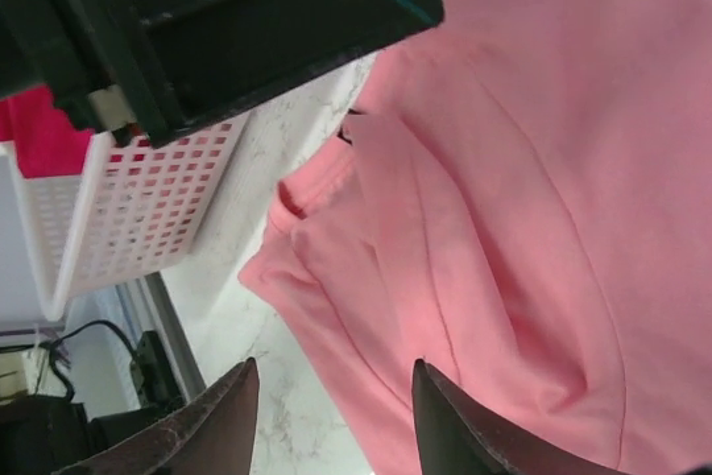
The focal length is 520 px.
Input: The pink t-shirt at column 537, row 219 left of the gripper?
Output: no
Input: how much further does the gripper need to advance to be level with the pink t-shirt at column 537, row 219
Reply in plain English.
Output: The forward offset of the pink t-shirt at column 537, row 219 from the gripper's fingertips along the tool axis is 71 millimetres.
